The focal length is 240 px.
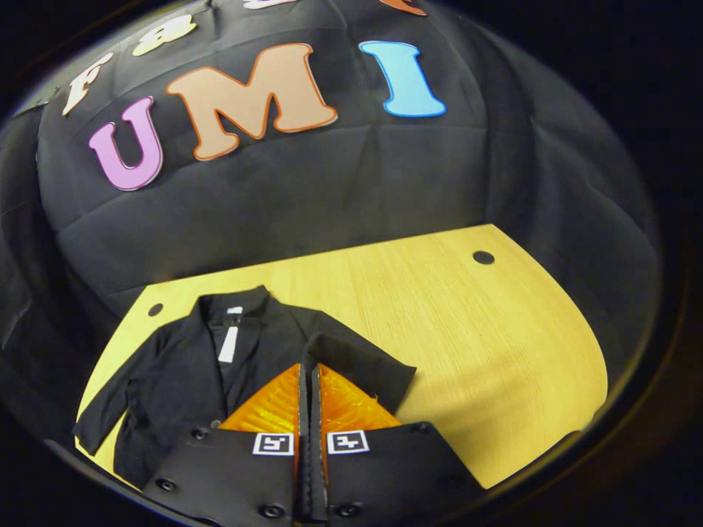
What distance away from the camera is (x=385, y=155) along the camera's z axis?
535 mm

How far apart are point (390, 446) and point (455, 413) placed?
0.26m

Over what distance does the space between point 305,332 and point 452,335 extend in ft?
0.79

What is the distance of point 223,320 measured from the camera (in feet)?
1.39

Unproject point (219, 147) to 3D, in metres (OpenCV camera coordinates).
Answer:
(-0.289, -0.326, 0.448)

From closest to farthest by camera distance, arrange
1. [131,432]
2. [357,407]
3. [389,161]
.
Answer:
[357,407] → [131,432] → [389,161]

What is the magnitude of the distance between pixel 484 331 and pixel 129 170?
912 millimetres

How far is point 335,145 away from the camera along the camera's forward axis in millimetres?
504

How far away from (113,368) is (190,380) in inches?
10.36

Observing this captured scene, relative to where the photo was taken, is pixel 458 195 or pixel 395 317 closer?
pixel 395 317

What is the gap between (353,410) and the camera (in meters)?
0.09

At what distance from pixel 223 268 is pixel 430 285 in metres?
0.57

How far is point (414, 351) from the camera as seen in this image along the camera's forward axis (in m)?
0.33

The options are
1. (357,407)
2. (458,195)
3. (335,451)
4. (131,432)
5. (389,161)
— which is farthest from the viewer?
(458,195)

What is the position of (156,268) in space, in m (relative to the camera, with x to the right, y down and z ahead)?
(-0.623, 0.000, 0.595)

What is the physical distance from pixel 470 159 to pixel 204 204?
2.379 feet

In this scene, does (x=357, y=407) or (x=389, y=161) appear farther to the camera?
(x=389, y=161)

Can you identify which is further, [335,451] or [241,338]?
[241,338]

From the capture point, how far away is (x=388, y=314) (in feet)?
1.34

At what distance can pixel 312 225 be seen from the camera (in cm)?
61.7

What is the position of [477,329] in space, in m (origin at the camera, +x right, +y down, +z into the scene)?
(0.215, 0.113, 0.349)

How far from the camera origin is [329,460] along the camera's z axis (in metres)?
0.05

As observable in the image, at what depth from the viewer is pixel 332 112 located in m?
0.45
